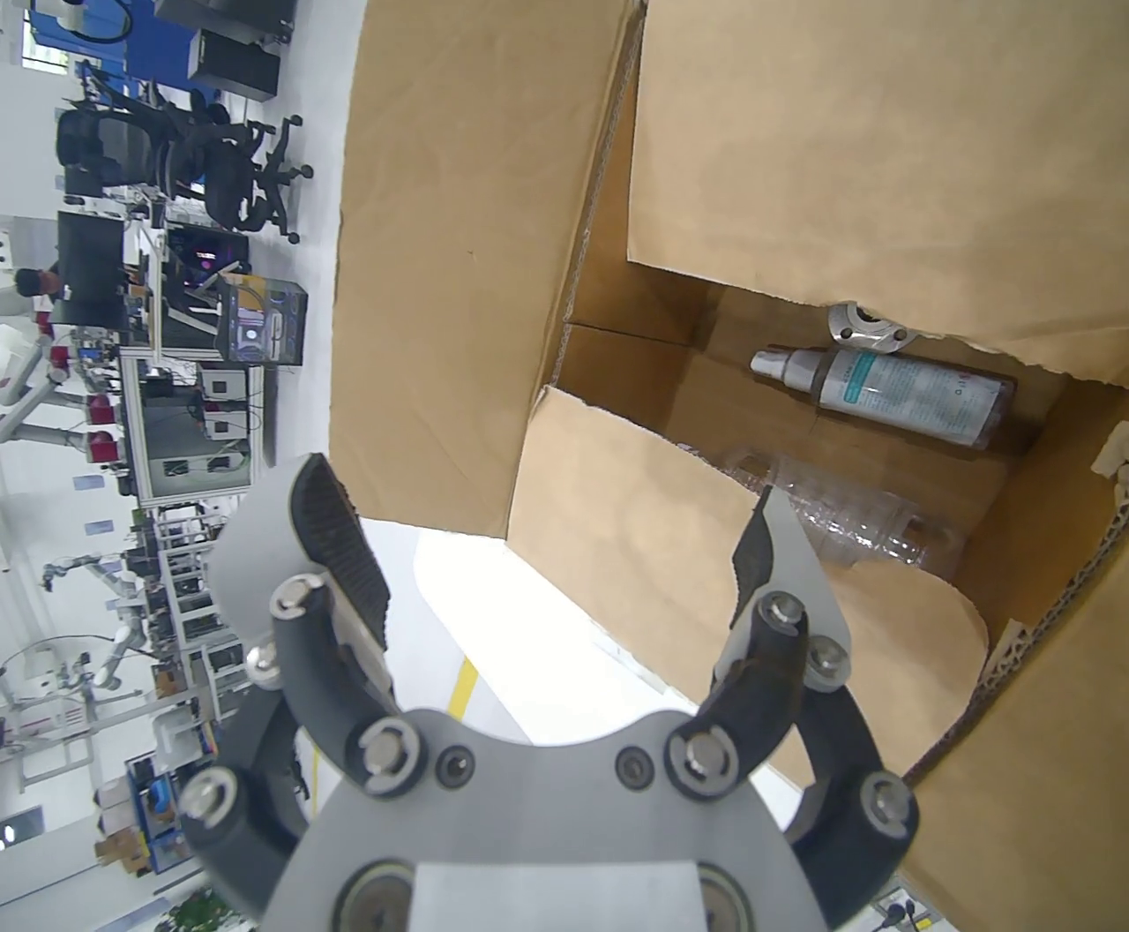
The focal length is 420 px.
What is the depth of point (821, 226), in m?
0.167
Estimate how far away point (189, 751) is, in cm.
383.2
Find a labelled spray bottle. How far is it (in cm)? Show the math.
Pixel: (892, 395)
Edges: (870, 420), (887, 355)
Size in the image = √((887 − 870)² + (420 − 355)²) = 67 px
Actual size ≈ 3.8 cm
Depth = focal length × actual size / size in the image = 420 × 3.8 / 67 = 23.8 cm
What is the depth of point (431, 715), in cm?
6.5
